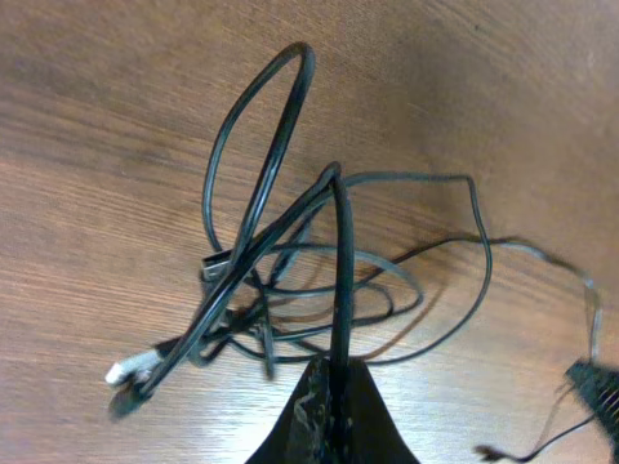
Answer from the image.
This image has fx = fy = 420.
the point at column 382, row 183 or the point at column 187, row 34 in front	The point at column 187, row 34.
the point at column 5, row 213 or the point at column 450, row 148 in front	The point at column 5, row 213.
the point at column 580, row 147 or the point at column 196, row 124 in front	The point at column 196, row 124.
distance from camera to the point at column 62, row 98	214 millimeters.
real distance the point at column 580, row 147 to the point at column 5, row 213	433 millimeters.
